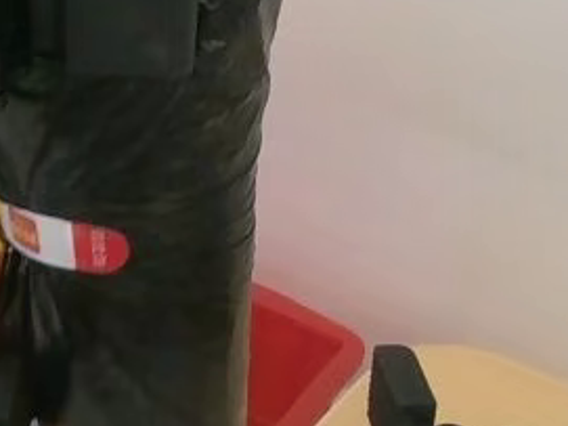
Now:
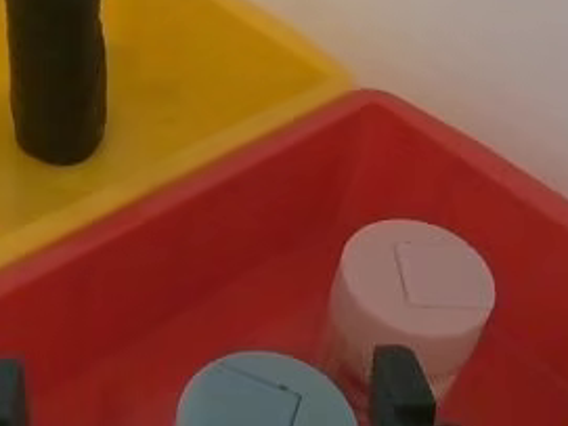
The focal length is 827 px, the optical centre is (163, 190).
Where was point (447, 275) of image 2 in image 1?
hidden
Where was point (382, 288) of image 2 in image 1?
hidden
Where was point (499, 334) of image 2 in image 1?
hidden
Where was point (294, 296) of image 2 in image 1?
hidden
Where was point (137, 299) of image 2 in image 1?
out of view
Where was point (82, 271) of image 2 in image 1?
out of view
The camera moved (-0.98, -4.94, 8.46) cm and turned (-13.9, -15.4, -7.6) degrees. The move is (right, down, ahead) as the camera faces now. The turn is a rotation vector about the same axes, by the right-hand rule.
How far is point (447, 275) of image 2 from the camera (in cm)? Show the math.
Match in image 1: hidden, so can't triangulate
Depth ≈ 26.4 cm
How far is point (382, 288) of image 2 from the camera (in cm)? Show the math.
Match in image 1: hidden, so can't triangulate
Depth ≈ 25.8 cm
